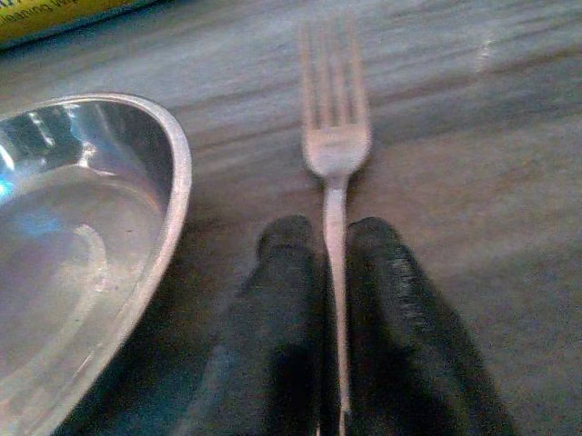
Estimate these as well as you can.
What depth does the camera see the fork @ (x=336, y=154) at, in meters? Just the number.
0.125

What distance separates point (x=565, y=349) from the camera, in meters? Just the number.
0.074

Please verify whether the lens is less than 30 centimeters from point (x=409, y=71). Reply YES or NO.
YES

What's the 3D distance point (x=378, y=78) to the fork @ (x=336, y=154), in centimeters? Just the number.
5.1

